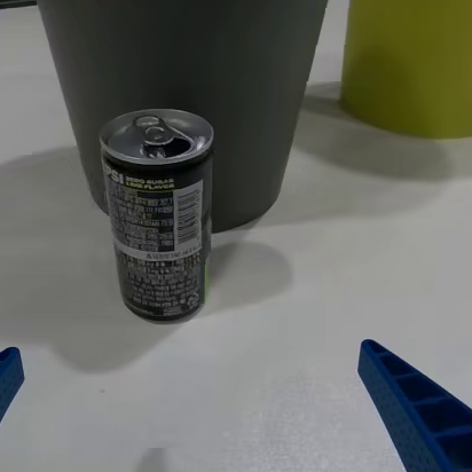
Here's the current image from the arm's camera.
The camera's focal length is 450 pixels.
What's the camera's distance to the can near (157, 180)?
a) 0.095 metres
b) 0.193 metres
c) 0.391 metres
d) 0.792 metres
b) 0.193 metres
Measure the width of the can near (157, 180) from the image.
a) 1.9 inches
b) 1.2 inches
a) 1.9 inches
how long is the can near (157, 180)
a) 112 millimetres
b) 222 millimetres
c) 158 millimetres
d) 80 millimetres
a) 112 millimetres
